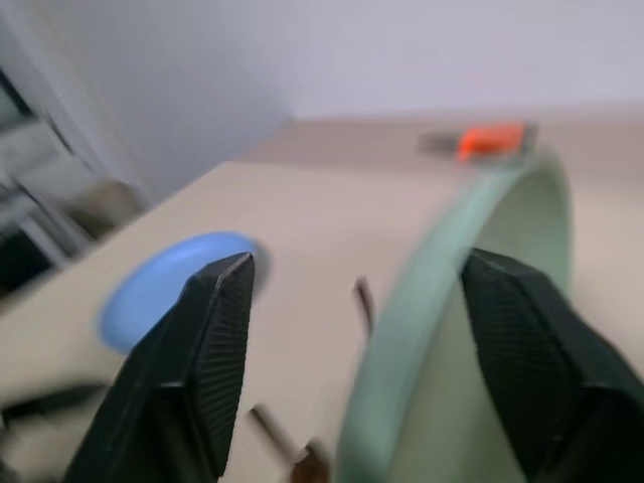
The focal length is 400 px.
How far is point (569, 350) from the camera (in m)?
0.062
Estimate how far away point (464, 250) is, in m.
0.095
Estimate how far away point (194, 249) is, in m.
0.524
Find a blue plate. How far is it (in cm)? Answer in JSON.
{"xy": [195, 254], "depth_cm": 52.0}
